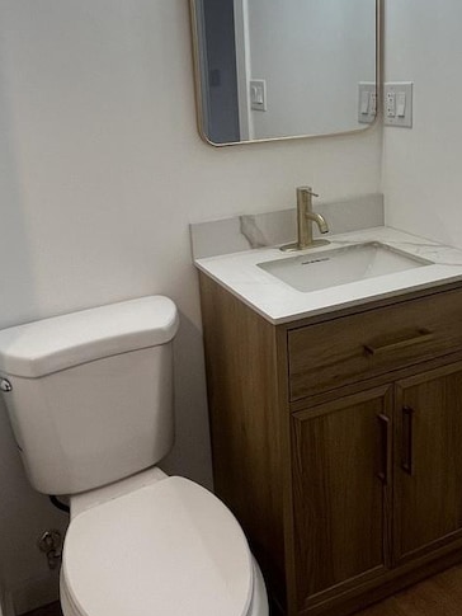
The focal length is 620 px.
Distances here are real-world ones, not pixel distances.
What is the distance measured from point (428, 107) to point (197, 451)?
1213 mm

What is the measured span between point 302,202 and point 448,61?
21.0 inches

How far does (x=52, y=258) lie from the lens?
5.16 feet

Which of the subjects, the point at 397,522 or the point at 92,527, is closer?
the point at 92,527

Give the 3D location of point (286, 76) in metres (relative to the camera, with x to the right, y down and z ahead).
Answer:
(0.16, -0.66, 1.69)

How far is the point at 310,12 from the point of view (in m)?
1.65

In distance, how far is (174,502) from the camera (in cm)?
146

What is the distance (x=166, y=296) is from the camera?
1738 mm

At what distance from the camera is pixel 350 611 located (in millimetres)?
1749

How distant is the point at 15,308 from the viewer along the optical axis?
1.58 metres

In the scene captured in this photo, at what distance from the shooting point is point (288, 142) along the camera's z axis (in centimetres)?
173

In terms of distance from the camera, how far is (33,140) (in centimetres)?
146

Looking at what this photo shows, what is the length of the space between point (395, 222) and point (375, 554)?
924 mm

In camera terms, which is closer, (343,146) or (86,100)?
(86,100)

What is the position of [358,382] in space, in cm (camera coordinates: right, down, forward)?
(30, 17, 148)

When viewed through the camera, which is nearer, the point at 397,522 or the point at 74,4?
the point at 74,4

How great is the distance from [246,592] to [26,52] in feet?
4.07

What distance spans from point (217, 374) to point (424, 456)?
1.90 feet

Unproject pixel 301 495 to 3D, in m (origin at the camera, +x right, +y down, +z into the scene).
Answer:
(0.17, 0.43, 1.52)

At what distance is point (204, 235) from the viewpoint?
171cm

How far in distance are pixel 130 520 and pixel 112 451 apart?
0.59ft
